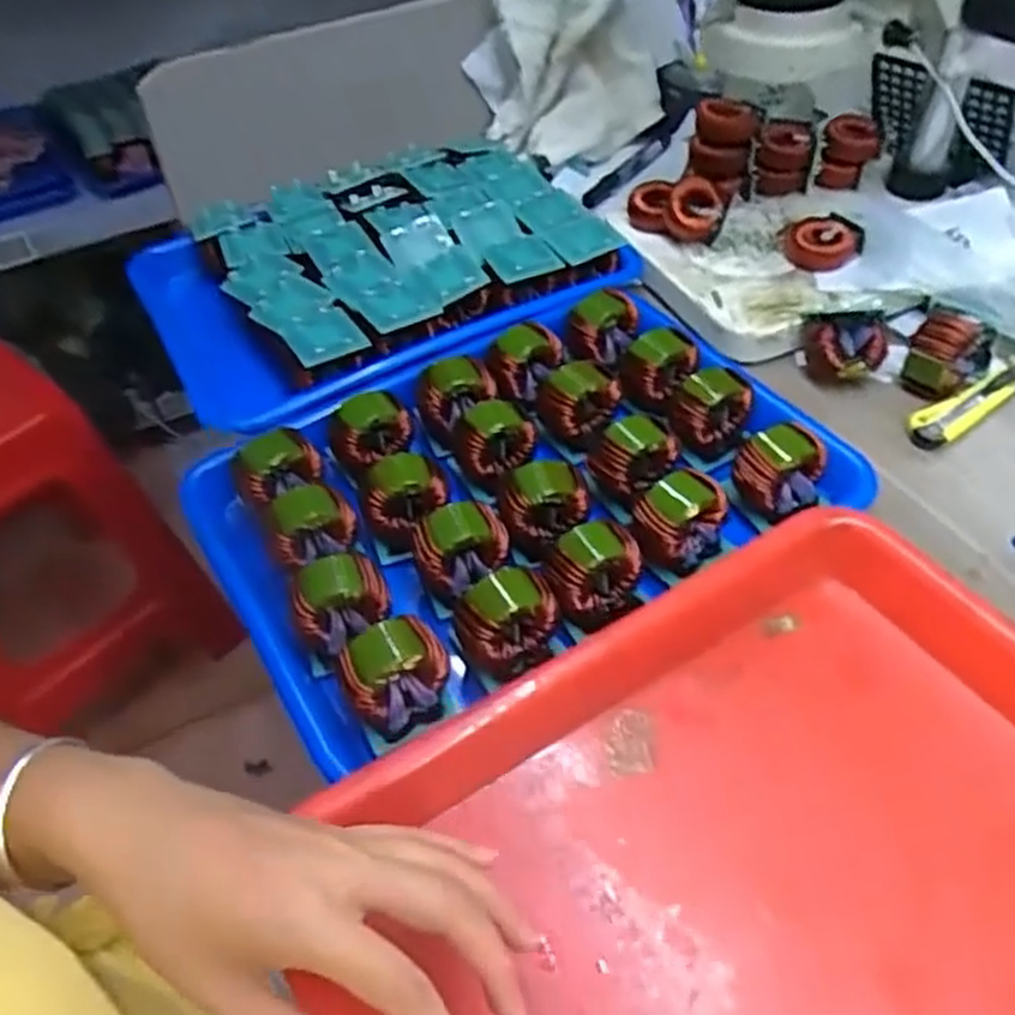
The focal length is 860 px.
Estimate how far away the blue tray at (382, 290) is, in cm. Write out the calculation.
Endpoints: (187, 397), (609, 225)
True span ≈ 33.7 cm
Span in pixels = √((609 − 187)² + (397 − 225)²) = 456 px
Depth = focal length × true span ÷ span in pixels = 860 × 33.7 ÷ 456 = 63.6 cm
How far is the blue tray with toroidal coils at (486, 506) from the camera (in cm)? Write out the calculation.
Endpoints: (296, 734), (854, 448)
True span ≈ 35.2 cm
Span in pixels = √((854 − 296)² + (734 − 448)²) = 627 px
Depth = focal length × true span ÷ span in pixels = 860 × 35.2 ÷ 627 = 48.3 cm
